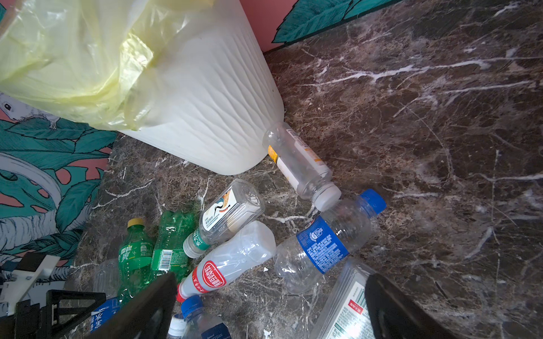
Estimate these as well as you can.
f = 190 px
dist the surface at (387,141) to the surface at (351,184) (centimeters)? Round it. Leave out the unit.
8
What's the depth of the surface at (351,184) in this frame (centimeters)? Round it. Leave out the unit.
29
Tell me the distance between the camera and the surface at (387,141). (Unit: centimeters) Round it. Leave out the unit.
28
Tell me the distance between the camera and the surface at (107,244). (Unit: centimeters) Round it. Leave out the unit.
51
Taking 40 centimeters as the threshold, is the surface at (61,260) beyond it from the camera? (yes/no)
yes
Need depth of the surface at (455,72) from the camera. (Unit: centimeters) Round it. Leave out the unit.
27
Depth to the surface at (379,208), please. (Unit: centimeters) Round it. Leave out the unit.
23
